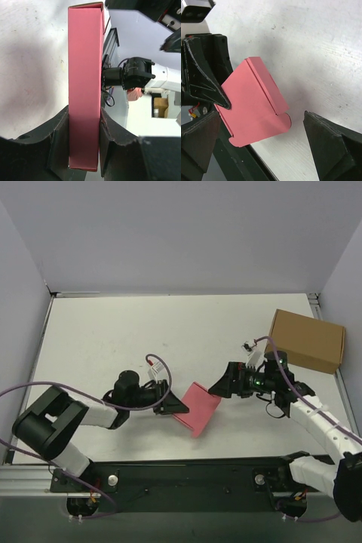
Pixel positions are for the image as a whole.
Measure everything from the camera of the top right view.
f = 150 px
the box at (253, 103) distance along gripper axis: 3.0cm.
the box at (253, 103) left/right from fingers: 0.8cm left.
